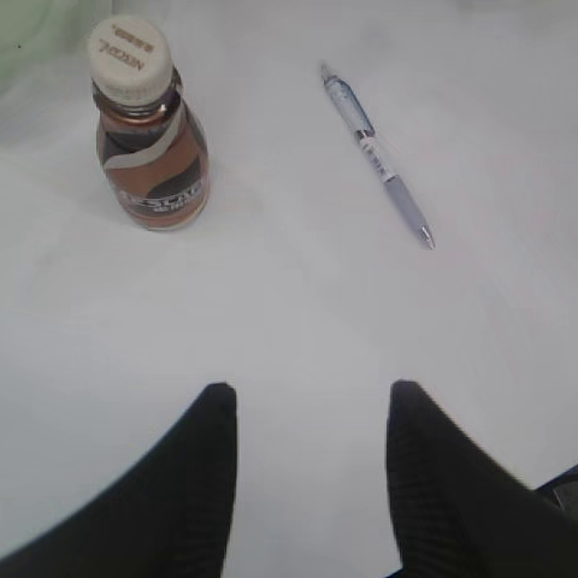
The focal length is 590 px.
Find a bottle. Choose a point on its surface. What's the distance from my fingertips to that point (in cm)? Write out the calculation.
Where the fingertips would meet: pixel (314, 425), depth ≈ 12.0 cm
Bottle: pixel (151, 143), depth ≈ 28.0 cm
Ahead = object depth - fingertip depth = 28.0 - 12.0 = 16.0 cm
Right of the fingertips ≈ -7.4 cm
Down from the fingertips ≈ -9.1 cm
Distance = √(ahead² + right² + down²) = √(16.0² + (-7.4)² + (-9.1)²) = 19.8 cm
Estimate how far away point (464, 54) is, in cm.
44.5
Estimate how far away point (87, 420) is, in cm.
35.5
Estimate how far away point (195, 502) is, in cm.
8.3
